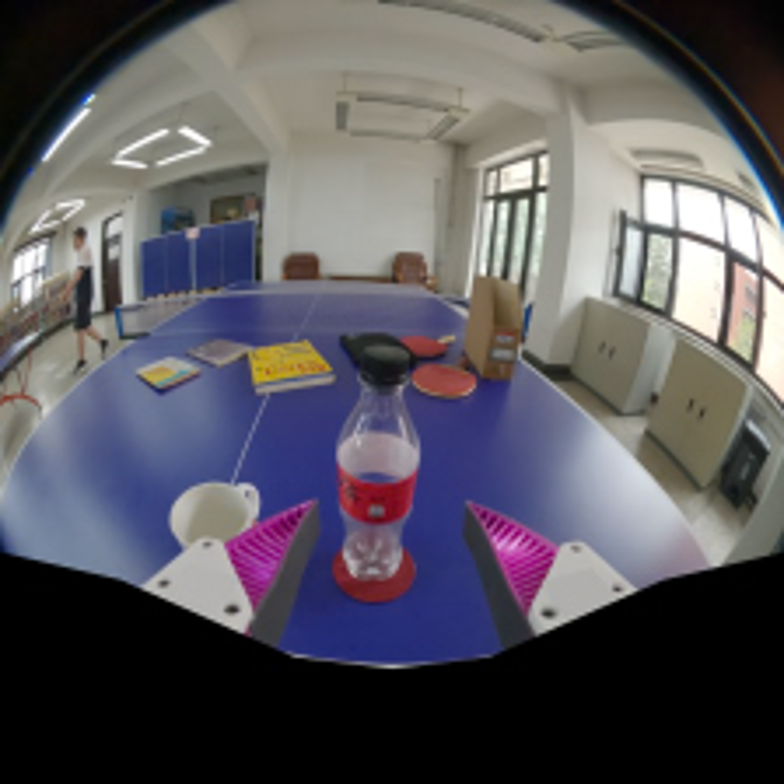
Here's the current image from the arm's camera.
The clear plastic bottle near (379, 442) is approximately 6 cm in width.
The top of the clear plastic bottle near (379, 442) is 25 cm above the table.
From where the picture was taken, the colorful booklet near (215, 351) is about 82 cm away.
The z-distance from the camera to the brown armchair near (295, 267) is 528 cm.
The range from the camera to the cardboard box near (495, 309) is 79 cm.
